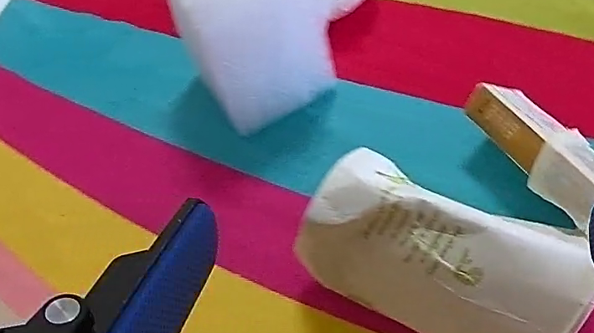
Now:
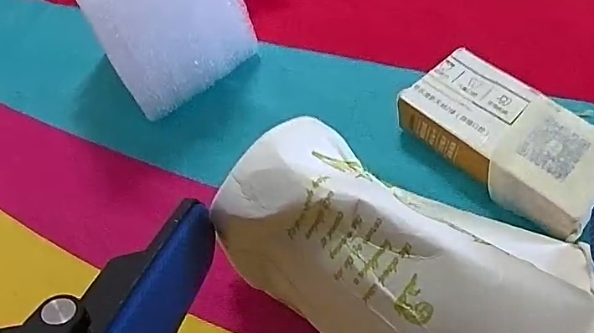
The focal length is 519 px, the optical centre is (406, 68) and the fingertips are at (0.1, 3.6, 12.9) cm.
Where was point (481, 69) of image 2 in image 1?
[523, 100]
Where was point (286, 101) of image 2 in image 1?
[360, 128]
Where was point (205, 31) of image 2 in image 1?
[294, 66]
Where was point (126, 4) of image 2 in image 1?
[230, 39]
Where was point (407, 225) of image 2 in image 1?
[459, 213]
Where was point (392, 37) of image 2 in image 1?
[447, 81]
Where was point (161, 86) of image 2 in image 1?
[255, 108]
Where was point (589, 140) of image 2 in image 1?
out of view
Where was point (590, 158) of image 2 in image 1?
out of view
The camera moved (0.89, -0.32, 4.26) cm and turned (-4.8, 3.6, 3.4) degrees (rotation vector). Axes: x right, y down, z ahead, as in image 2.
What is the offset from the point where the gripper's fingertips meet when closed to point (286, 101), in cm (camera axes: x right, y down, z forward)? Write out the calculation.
Match in image 1: (360, 128)
Lens distortion: small
With the camera's turn undone = (360, 128) rotated by (4.8, -3.6, -3.4) degrees = (330, 88)
Parallax in x = 330 − 286 = 44 px
Pixels from centre = 330 − 406 = -76 px
Depth = (focal length × move right − pixels from centre × move ahead) / parallax = (519 × 0.89 − (-76) × 4.26) / 44 = (461.91 − (-323.76)) / 44 = 785.67 / 44 = 17.9 cm
Right of the camera = (x − centre x) × depth / focal length = (286 − 406) × 17.9 / 519 = -4.1 cm
Down from the camera = (y − centre y) × depth / focal length = (101 − 68) × 17.9 / 519 = 1.1 cm
From the fingertips = (right, down, depth) − fingertips = (-4.1, 1.1, 17.9) − (0.1, 3.6, 12.9) = (-4.2, -2.5, 5.0) cm
If I closed now, would that point be between the fingertips? no
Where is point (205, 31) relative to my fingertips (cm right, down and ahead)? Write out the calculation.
Match in image 1: (294, 66)
Lens distortion: too large to triangulate
Depth ≈ 17.2 cm
Right of the camera ≈ -7.0 cm
Down from the camera ≈ -1.3 cm
From the fingertips = (right, down, depth) − fingertips = (-7.0, -1.3, 17.2) − (0.1, 3.6, 12.9) = (-7.1, -4.9, 4.3) cm
If I closed now, would that point be between the fingertips? no
